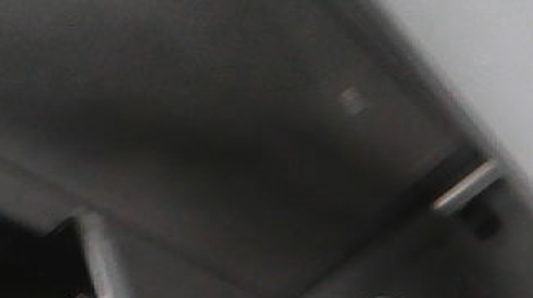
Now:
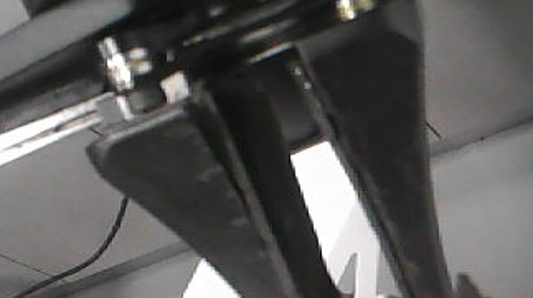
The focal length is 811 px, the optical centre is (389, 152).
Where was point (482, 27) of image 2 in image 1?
[267, 186]
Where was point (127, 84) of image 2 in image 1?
out of view
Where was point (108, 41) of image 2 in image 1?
out of view
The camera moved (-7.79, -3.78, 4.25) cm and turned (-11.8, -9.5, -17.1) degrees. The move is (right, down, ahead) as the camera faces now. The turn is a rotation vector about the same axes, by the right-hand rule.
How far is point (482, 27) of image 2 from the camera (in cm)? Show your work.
Match in image 1: (267, 186)
Lens distortion: small
Corrected for the turn = (267, 186) rotated by (11.8, 9.5, 17.1) degrees = (420, 3)
Disparity in x = 420 − 482 = -62 px
Pixels from centre = 420 − 389 = 31 px
Depth = (focal length × move right − pixels from centre × move ahead) / disparity = (811 × (-7.79) − 31 × 4.25) / (-62) = (-6317.69 − 131.75) / (-62) = -6449.44 / (-62) = 104.0 cm
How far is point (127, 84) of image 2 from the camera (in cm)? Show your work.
Match in image 1: out of view, so can't triangulate
Depth by eye ≈ 14.4 cm
